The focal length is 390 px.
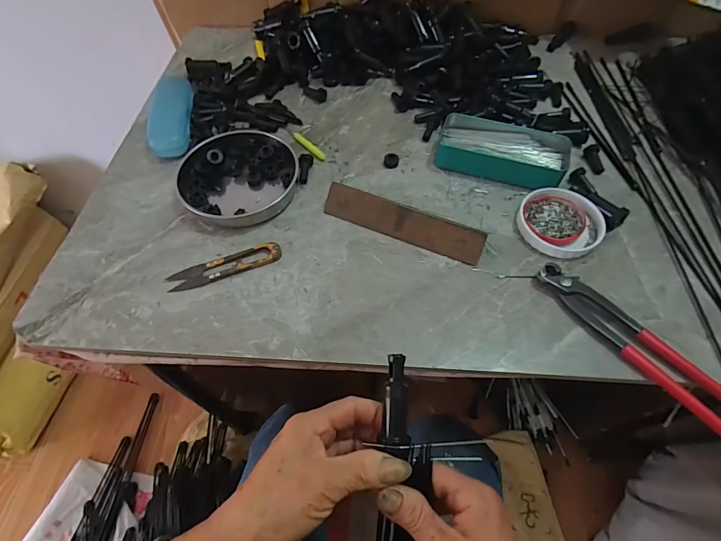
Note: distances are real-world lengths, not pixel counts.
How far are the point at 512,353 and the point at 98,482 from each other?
113.4cm

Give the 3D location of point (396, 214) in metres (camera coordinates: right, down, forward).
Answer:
(0.040, -0.062, 0.429)

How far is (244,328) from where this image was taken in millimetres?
376

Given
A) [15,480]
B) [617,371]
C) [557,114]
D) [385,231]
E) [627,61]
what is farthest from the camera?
[15,480]

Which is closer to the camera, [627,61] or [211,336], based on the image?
[211,336]

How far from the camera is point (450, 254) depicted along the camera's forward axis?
422mm

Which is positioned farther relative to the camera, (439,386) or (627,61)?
(439,386)

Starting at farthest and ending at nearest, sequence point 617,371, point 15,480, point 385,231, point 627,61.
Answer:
point 15,480
point 627,61
point 385,231
point 617,371

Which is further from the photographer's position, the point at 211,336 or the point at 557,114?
the point at 557,114

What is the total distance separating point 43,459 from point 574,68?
1517mm

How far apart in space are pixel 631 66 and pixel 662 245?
37.7 centimetres

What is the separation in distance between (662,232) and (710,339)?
0.431ft

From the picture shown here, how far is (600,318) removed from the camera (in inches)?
14.72

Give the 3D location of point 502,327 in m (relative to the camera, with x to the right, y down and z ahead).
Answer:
(0.137, 0.055, 0.376)

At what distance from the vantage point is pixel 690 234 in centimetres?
44.0

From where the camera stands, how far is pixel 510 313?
38.6 cm

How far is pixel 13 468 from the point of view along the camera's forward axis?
103.6 centimetres

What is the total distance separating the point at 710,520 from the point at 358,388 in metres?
0.774

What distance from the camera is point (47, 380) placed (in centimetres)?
103.7

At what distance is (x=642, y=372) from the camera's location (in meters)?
0.348

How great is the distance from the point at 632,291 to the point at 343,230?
31.0 centimetres

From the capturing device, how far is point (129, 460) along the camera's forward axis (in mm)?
1017

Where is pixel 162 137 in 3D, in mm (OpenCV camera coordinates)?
(-253, -170, 498)
